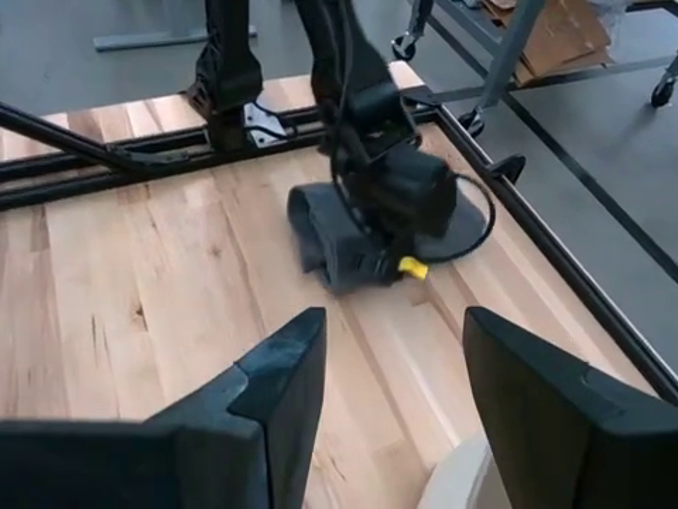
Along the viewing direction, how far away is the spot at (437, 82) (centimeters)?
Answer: Judging by eye, the spot at (437, 82) is 223 centimetres from the camera.
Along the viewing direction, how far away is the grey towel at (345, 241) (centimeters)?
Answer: Judging by eye, the grey towel at (345, 241) is 53 centimetres from the camera.
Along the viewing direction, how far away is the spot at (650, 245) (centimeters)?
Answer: Judging by eye, the spot at (650, 245) is 171 centimetres from the camera.
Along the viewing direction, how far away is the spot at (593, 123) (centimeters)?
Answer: Judging by eye, the spot at (593, 123) is 215 centimetres from the camera.
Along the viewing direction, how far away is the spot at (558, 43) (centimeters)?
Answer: Judging by eye, the spot at (558, 43) is 176 centimetres from the camera.
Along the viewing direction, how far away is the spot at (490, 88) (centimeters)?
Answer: Judging by eye, the spot at (490, 88) is 179 centimetres from the camera.
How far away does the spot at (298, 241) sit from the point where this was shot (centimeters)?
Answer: The range from the camera to the spot at (298, 241) is 60 centimetres.
